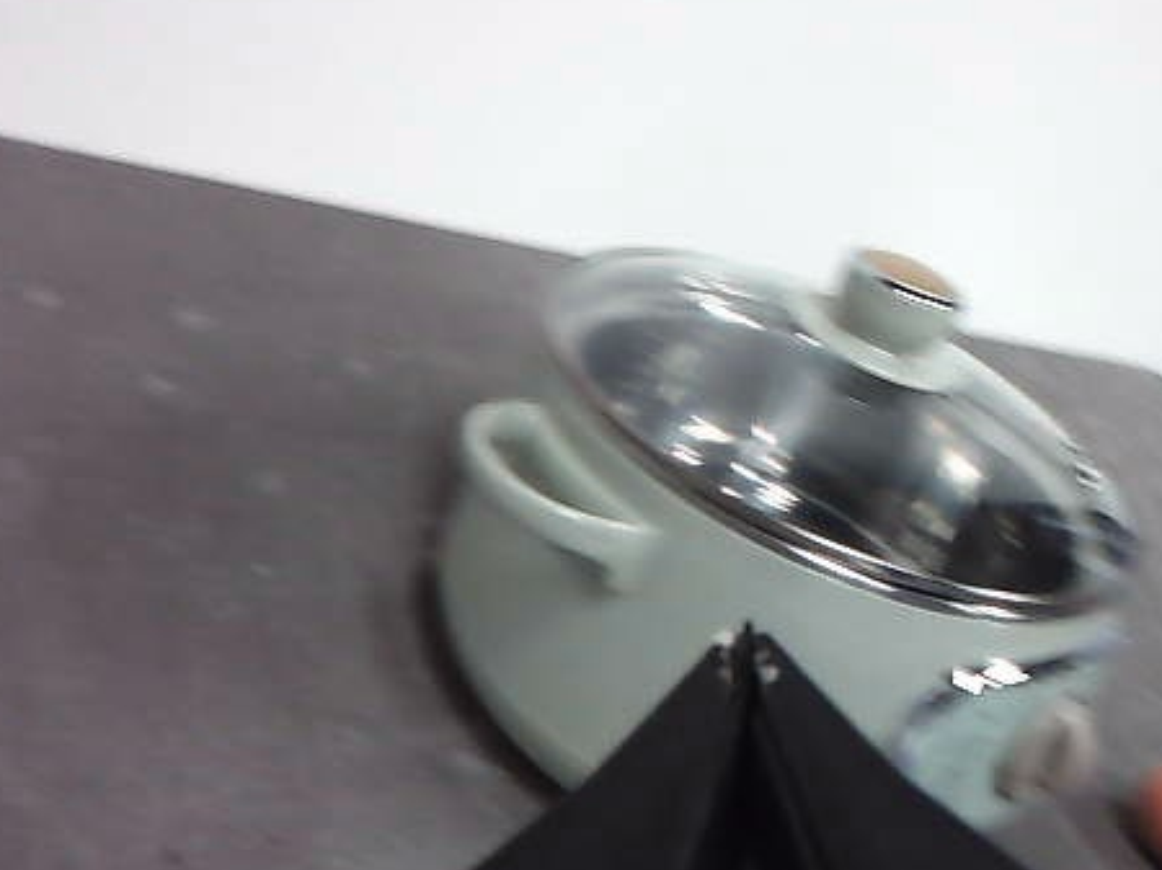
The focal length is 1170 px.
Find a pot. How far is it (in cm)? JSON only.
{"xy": [652, 595], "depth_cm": 34.7}
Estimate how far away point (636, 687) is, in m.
0.358
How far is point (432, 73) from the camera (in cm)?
78.7
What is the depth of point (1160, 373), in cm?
126.4
